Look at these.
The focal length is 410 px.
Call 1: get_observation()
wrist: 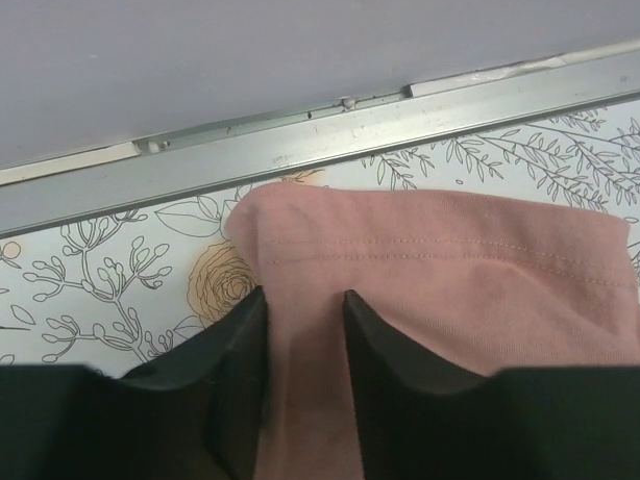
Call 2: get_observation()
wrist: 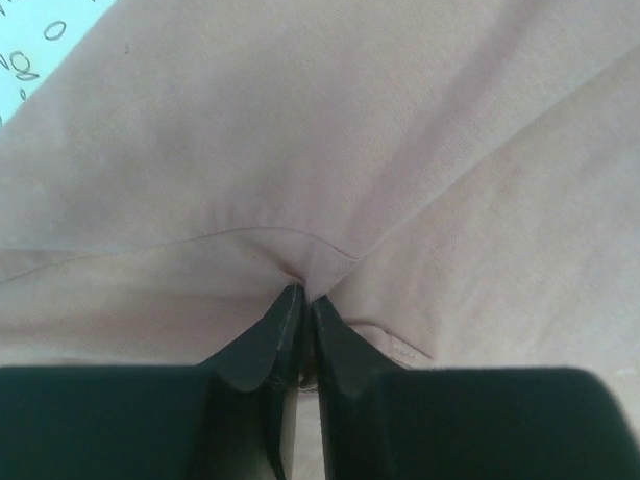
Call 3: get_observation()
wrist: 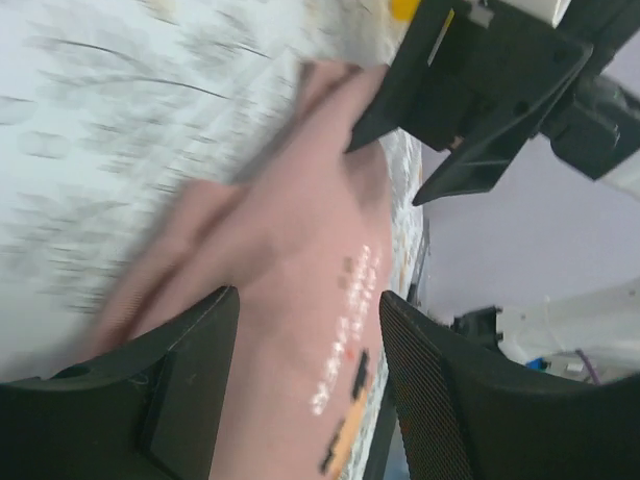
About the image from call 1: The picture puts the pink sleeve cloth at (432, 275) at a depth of 138 millimeters.
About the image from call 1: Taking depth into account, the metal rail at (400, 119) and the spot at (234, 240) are 87 millimeters apart.
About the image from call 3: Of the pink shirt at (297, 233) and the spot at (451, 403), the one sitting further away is the pink shirt at (297, 233).
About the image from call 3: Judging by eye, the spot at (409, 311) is 116 millimeters from the camera.
